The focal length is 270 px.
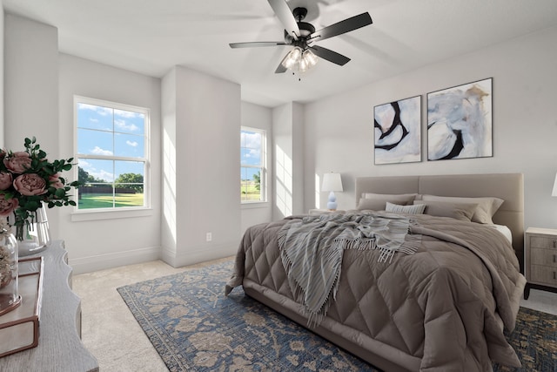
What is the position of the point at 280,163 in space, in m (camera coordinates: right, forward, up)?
(0.04, 5.51, 0.45)

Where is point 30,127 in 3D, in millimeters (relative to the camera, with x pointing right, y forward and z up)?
(-2449, 2715, 577)

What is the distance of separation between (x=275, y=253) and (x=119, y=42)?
9.61 feet

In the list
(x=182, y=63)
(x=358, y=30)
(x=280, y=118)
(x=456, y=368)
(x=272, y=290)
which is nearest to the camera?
(x=456, y=368)

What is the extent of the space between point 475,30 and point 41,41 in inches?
176

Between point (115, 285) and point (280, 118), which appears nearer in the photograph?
point (115, 285)

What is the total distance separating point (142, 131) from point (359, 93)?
11.2 feet

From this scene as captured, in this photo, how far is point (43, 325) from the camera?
771 millimetres

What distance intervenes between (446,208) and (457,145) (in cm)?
105

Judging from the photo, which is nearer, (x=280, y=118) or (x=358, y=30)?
(x=358, y=30)

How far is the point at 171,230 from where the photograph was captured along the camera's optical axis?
3.80 m

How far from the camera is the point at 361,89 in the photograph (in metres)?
4.47

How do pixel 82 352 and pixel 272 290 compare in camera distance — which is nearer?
pixel 82 352

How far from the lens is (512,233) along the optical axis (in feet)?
9.75

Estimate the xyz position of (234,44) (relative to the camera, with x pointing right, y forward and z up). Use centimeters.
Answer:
(-40, 251, 129)

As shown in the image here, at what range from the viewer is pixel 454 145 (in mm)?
3471

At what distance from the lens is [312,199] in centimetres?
532

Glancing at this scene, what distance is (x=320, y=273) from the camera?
1.84m

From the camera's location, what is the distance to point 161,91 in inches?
161

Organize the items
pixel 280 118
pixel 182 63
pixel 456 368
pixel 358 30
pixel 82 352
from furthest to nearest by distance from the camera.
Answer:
pixel 280 118 → pixel 182 63 → pixel 358 30 → pixel 456 368 → pixel 82 352

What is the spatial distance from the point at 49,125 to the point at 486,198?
15.4 feet

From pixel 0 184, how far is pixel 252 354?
1.56 metres

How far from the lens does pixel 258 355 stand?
173 centimetres
